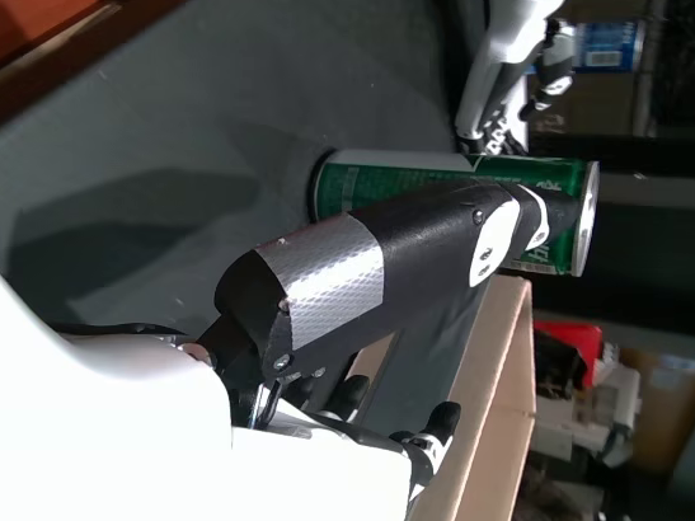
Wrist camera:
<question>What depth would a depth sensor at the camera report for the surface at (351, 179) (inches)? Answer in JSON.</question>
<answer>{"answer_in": 9.5}</answer>
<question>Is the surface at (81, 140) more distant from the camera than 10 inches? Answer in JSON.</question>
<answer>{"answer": false}</answer>
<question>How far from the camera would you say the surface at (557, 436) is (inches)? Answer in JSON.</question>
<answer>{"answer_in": 175.1}</answer>
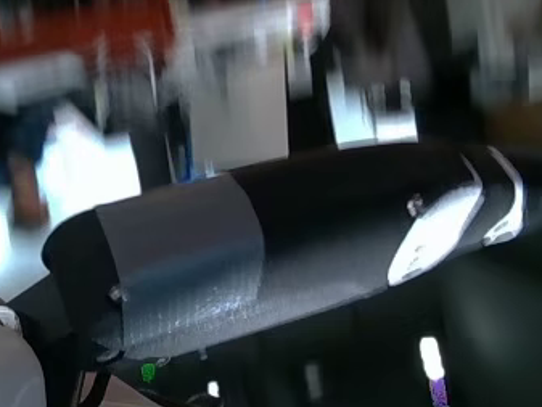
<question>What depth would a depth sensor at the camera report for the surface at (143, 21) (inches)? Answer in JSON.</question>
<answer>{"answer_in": 54.7}</answer>
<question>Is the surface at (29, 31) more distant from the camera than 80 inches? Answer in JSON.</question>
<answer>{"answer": false}</answer>
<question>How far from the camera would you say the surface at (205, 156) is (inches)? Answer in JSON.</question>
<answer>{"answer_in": 87.5}</answer>
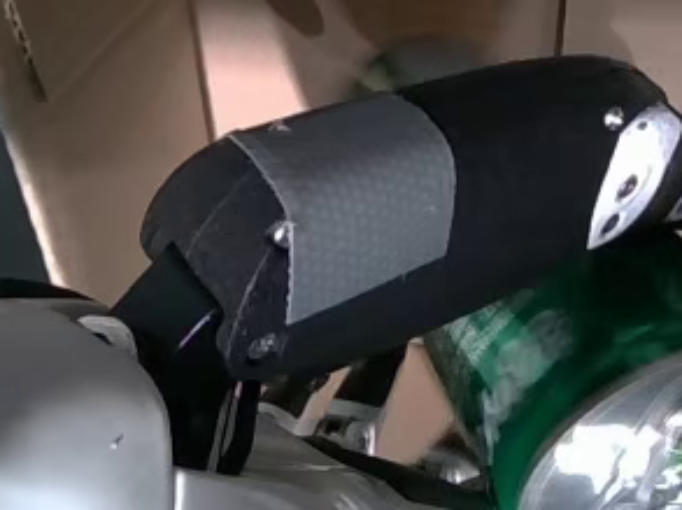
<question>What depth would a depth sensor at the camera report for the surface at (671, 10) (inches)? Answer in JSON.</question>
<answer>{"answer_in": 9.6}</answer>
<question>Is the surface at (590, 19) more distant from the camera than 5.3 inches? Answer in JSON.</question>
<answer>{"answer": true}</answer>
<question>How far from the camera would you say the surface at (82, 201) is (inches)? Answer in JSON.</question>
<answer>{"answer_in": 8.7}</answer>
